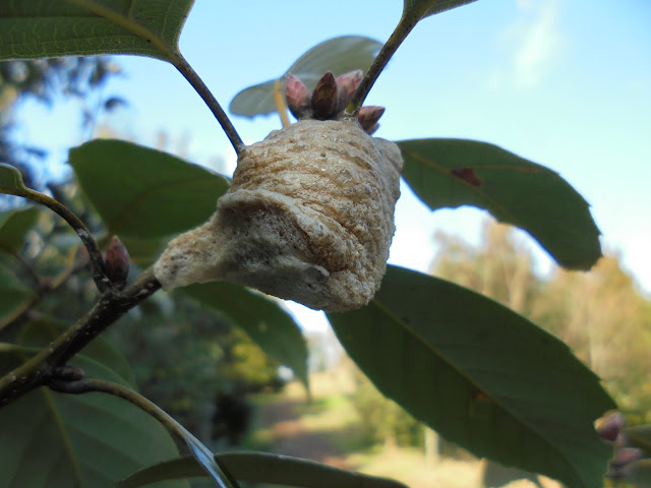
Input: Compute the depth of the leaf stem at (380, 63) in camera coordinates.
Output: The camera is 96 millimetres from the leaf stem at (380, 63).
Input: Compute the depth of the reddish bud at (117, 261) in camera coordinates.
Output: The camera is 102 millimetres from the reddish bud at (117, 261).
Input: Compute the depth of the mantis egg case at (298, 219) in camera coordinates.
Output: The camera is 84 millimetres from the mantis egg case at (298, 219).
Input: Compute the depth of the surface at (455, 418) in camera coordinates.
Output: The camera is 135 millimetres from the surface at (455, 418).
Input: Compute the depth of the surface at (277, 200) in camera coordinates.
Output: The camera is 84 millimetres from the surface at (277, 200).
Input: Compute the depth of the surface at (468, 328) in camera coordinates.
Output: The camera is 132 millimetres from the surface at (468, 328).
